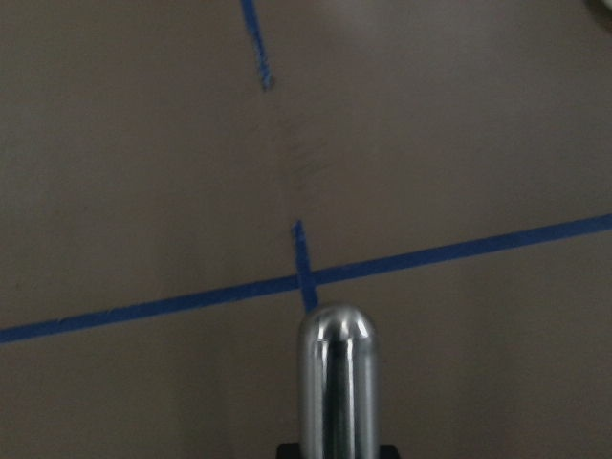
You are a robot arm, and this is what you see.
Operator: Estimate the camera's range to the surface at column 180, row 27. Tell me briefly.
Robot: It's roughly 12.2 inches from the lens.
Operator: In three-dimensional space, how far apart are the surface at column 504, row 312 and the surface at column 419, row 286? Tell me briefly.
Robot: 2.1 inches or so.
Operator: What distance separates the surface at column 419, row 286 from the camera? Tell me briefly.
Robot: I'd estimate 10.7 inches.
